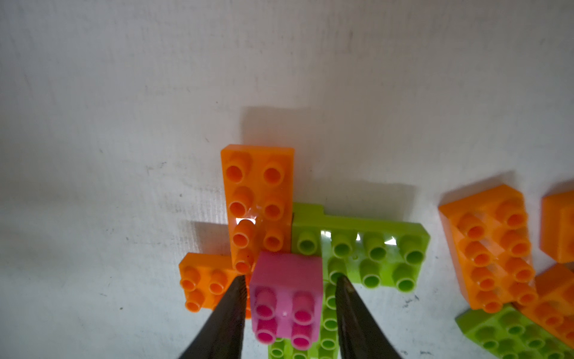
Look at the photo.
- If this photo were placed immediately to the left of another photo, would the small green square brick seen at 375,251 be closer to the join than to this photo's outer edge?
- Yes
- Which side of the small green square brick seen at 375,251, left or right from the camera's view, is farther from the orange block seen at 483,220 for a hand to reach in?
- Left
